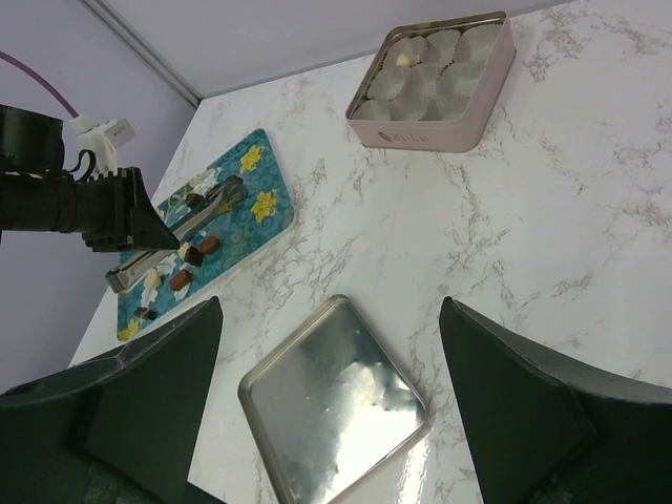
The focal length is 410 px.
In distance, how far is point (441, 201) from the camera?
0.499 m

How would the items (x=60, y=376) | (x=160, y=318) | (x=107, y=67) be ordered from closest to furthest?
(x=60, y=376) → (x=160, y=318) → (x=107, y=67)

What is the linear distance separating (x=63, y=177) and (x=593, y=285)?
1.779ft

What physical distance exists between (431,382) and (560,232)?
7.85 inches

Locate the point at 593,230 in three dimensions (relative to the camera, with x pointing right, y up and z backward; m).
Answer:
(0.252, 0.022, -0.394)

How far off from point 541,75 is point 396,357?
1.290 feet

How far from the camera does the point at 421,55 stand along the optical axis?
1.942 feet

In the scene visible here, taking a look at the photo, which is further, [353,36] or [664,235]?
[353,36]

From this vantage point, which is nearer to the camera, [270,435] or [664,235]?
[664,235]

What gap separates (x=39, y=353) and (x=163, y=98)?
0.605 m

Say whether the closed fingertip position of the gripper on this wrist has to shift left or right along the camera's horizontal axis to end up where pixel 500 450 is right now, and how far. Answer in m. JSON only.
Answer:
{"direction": "right", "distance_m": 0.041}

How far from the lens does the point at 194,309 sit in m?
0.132

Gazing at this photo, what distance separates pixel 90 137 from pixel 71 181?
0.195 feet

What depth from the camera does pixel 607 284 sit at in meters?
0.368

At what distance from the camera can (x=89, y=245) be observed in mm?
495

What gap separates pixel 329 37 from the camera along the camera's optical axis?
0.742 meters

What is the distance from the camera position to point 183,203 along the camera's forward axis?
2.593 feet

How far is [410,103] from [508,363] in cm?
53.1

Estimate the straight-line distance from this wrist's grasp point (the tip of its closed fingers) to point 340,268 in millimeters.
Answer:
381

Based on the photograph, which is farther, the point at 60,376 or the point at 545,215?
the point at 545,215

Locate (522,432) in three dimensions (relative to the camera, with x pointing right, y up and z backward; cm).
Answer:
(3.9, -3.7, -8.5)

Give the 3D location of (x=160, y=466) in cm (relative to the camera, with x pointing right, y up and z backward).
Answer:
(-4.2, -5.1, -9.7)

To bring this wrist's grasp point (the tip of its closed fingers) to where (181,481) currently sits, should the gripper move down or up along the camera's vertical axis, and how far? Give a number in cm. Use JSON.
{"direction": "down", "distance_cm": 4.1}

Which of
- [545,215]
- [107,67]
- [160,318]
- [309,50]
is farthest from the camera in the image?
[107,67]

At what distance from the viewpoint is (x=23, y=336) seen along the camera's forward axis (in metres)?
0.748

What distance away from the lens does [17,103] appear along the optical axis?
72.2 cm

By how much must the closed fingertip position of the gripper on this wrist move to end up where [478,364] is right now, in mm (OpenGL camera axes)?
(41, -9, 39)
